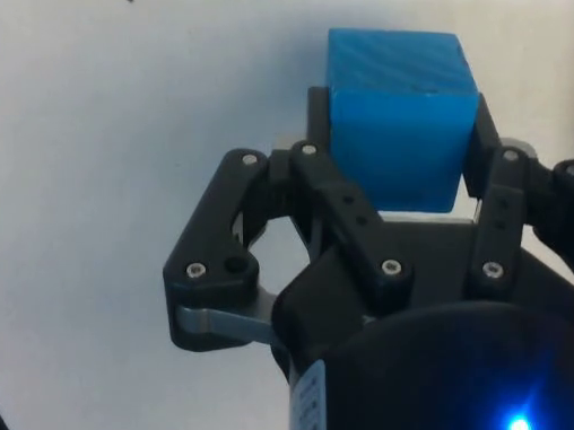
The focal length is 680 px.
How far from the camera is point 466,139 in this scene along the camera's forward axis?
8.08 inches

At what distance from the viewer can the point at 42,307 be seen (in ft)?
1.398

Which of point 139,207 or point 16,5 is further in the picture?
point 139,207

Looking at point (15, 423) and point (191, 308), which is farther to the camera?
point (15, 423)

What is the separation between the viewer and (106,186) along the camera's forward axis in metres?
0.368

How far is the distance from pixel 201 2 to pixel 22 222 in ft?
0.547

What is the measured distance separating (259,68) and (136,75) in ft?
0.190

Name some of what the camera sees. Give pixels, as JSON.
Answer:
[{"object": "blue cube", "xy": [400, 115]}]

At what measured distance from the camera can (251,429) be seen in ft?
1.630

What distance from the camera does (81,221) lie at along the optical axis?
0.383 m

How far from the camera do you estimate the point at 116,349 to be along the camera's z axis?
448 mm

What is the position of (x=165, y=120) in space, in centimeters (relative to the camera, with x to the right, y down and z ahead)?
(-6.0, -4.7, 34.1)

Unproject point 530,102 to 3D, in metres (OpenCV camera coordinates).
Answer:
(0.116, -0.054, 0.326)

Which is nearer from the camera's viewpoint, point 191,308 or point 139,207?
point 191,308

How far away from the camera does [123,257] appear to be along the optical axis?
39.9 cm

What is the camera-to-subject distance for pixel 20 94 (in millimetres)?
335

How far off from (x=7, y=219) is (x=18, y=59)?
0.100 m

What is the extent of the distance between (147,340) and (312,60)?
22.0 centimetres
